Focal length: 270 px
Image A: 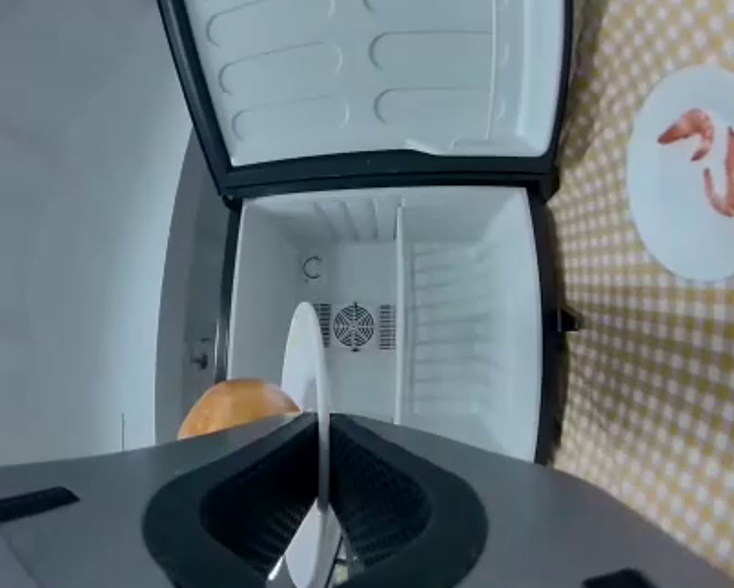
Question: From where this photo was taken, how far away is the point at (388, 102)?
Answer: It's roughly 10.7 inches from the lens.

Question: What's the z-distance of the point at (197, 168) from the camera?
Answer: 56.5 inches.

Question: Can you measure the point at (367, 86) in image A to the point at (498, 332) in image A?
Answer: Approximately 16.4 inches.

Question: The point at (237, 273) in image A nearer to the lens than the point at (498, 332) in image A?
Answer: Yes.

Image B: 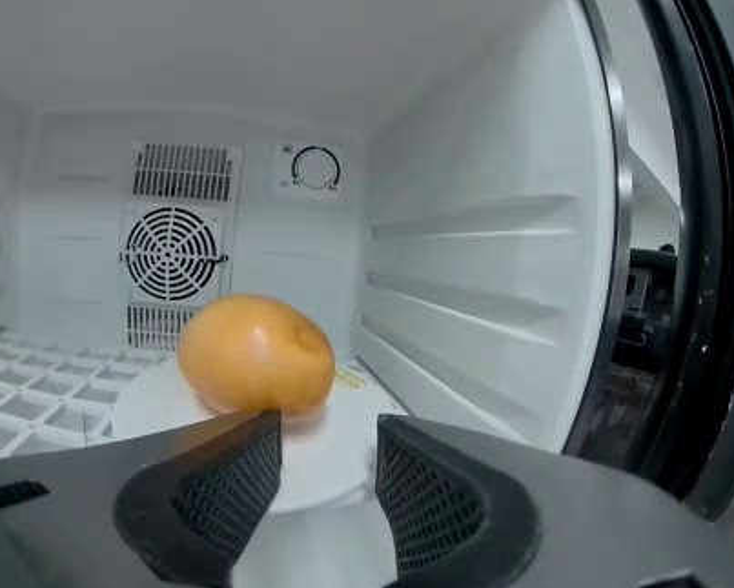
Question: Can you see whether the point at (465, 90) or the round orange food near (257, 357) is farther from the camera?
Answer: The point at (465, 90) lies farther out.

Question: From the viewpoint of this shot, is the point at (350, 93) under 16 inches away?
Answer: Yes.

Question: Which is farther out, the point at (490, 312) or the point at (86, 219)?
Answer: My answer is the point at (86, 219).

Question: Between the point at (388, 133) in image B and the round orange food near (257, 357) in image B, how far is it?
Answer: Around 8.2 inches, point to point.

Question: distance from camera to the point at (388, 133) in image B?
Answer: Around 8.6 inches.

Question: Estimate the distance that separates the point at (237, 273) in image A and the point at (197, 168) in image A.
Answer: The distance is about 61.9 inches.

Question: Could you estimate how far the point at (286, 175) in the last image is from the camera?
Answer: Maybe 9.2 inches.

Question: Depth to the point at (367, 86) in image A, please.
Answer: I'd say 10.2 inches.

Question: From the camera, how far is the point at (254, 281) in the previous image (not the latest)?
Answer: About 16.1 inches from the camera.

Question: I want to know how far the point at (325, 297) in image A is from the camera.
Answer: That's 22.6 inches.

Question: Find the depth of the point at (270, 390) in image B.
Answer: 4.3 inches from the camera.

